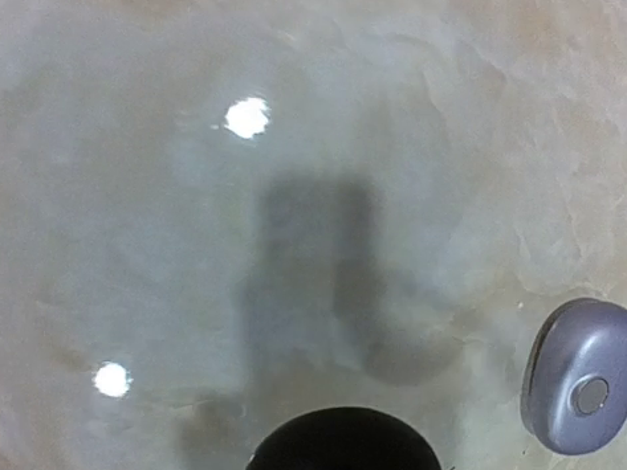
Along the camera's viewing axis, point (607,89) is 6 in out.
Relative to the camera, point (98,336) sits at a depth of 6 in.
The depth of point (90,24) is 5 in.
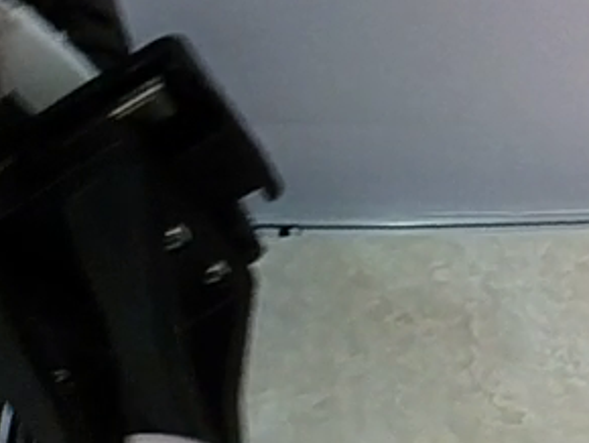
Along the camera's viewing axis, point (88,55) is 7 in out.
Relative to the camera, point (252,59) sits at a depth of 20 in.
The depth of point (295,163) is 24 in.
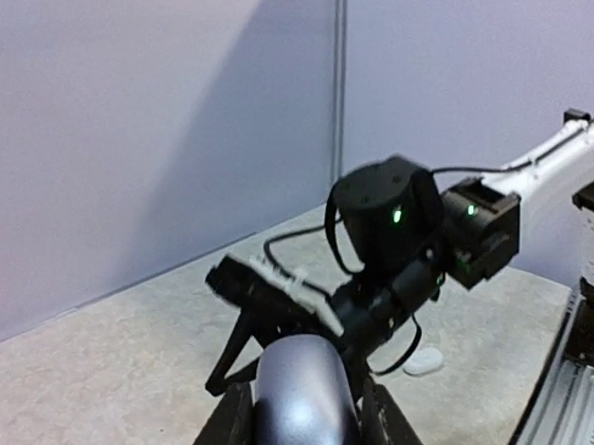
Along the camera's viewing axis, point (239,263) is 10 in out.
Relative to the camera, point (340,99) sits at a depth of 44 in.
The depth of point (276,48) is 36 in.
